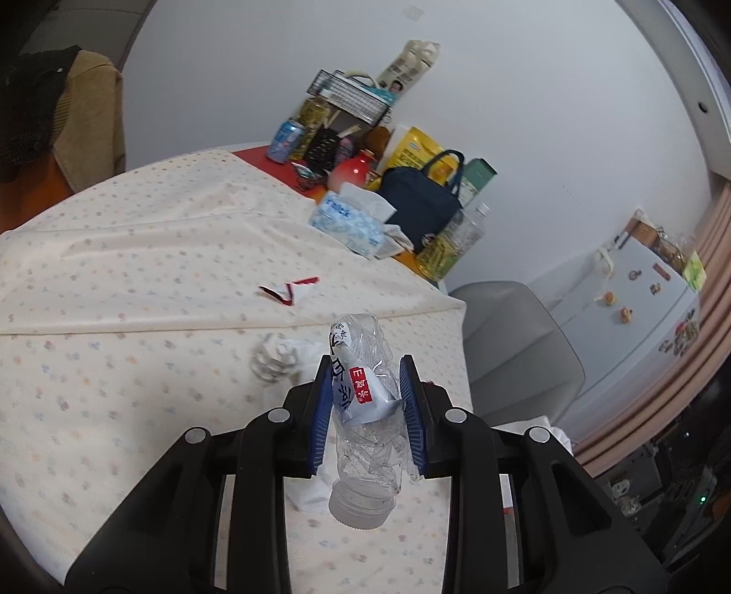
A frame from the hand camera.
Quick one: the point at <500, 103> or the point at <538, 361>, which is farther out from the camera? The point at <500, 103> sits farther back.
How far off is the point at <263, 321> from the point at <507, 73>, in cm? 112.0 cm or so.
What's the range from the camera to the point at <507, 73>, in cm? I'd estimate 69.1 cm.
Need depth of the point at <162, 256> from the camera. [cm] That's 25.5 cm.
